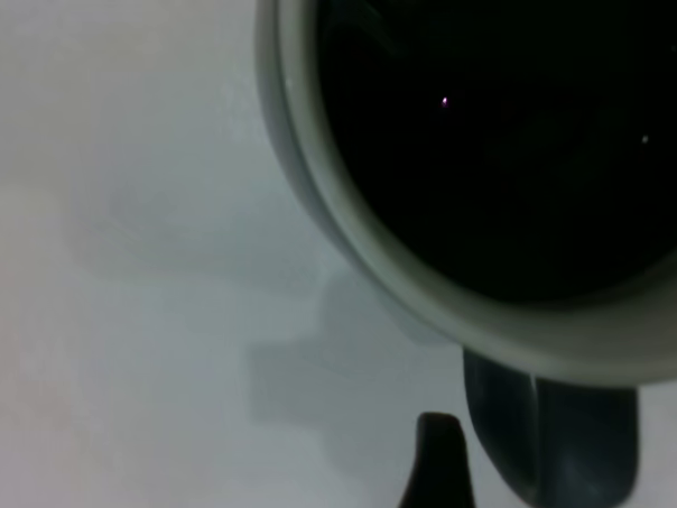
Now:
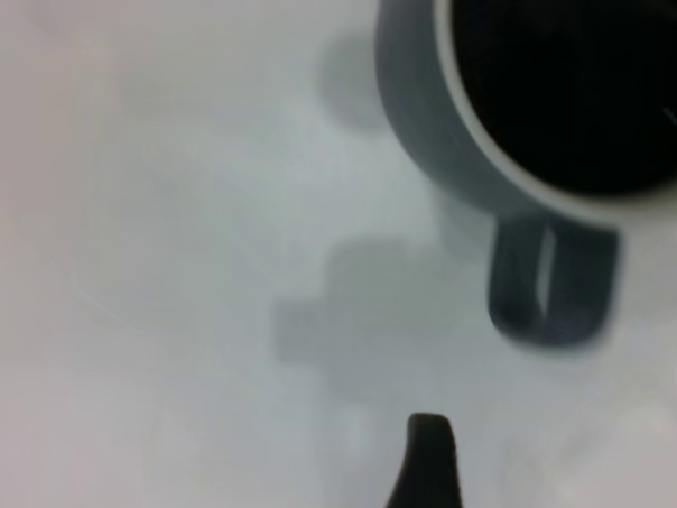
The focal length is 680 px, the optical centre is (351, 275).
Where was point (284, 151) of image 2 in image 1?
out of view
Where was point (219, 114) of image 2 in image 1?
out of view
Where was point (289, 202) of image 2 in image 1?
out of view
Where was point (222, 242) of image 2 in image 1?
out of view
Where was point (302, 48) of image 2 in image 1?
out of view
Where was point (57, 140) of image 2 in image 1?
out of view
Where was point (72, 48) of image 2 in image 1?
out of view
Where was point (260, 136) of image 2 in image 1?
out of view
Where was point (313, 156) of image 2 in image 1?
out of view
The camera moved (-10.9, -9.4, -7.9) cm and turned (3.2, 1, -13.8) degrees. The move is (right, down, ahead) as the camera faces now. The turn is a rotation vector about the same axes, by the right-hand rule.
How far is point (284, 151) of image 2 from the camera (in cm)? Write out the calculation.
Same point in image 1: out of view, so can't triangulate
Estimated depth: about 22.7 cm
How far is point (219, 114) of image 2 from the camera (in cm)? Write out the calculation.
Same point in image 1: out of view, so can't triangulate
Estimated depth: about 22.3 cm
